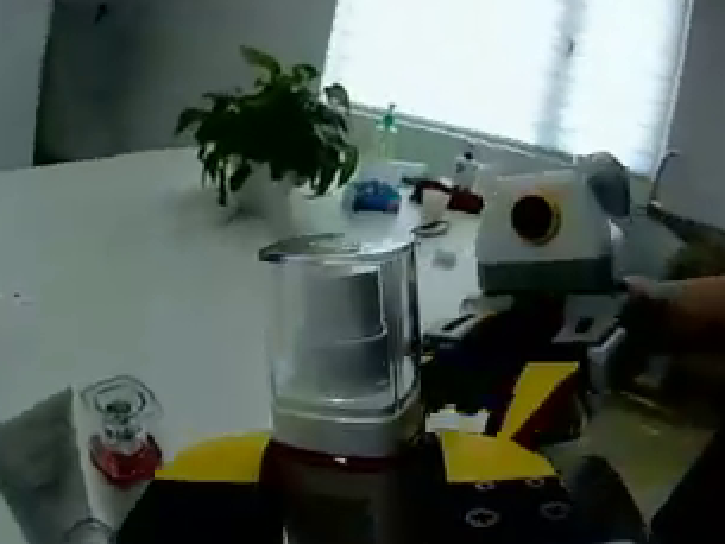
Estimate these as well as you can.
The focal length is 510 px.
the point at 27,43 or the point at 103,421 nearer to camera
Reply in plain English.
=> Closer: the point at 103,421
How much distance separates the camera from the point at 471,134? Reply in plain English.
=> Approximately 235.0 cm.
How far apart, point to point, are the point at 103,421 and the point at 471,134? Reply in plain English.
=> 234.2 cm
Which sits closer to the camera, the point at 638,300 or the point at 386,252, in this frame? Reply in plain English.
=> The point at 386,252, it seems.
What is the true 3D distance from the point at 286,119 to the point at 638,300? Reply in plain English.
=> The distance is about 84.3 cm.
